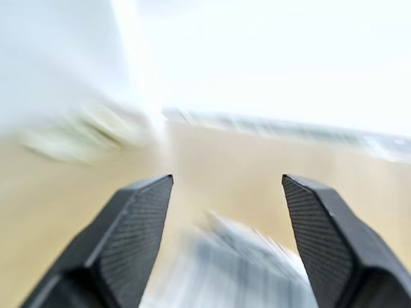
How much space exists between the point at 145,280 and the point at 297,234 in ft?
0.21

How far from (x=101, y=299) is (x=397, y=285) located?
0.07m

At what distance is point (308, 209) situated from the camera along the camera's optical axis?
7.4cm

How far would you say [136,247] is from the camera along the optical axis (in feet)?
0.22

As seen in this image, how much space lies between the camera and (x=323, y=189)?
0.236 ft

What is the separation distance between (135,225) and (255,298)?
0.16 meters

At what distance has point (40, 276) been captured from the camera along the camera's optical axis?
0.19 m

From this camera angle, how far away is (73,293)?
47 millimetres

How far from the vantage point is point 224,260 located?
202 millimetres

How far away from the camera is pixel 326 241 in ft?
0.20

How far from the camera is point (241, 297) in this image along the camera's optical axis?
17.6cm

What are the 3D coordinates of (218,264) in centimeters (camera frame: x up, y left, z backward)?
(-10.1, -0.9, -19.9)

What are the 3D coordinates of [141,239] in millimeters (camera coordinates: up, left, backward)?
(-26, 24, -70)

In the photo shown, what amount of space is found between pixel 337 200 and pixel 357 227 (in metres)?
0.01

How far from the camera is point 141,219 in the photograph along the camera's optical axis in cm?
6.9

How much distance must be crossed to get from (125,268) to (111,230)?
0.59 inches

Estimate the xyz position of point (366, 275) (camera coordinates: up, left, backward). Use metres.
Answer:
(-0.028, -0.040, -0.049)
